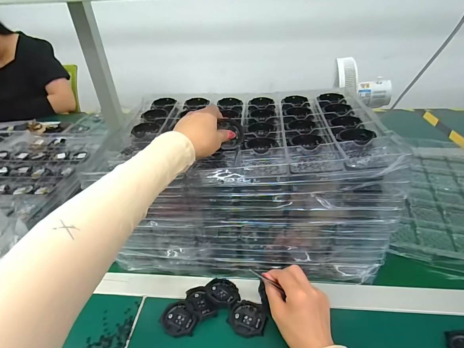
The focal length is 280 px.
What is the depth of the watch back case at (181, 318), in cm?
39.9
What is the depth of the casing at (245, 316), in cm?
39.5
